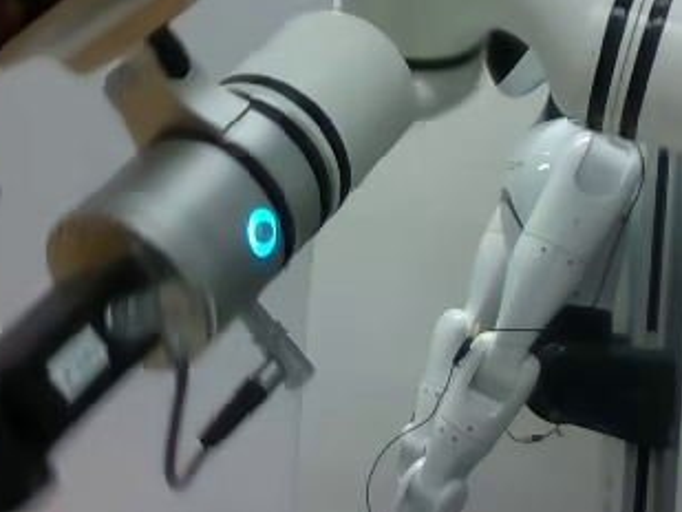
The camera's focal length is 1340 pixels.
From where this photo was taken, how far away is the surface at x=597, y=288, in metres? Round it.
2.04
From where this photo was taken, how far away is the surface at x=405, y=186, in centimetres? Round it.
260
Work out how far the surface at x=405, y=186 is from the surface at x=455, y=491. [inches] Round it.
32
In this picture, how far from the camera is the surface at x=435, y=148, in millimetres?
2603
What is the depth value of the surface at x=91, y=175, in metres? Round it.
0.79
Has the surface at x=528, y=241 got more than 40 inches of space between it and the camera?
yes
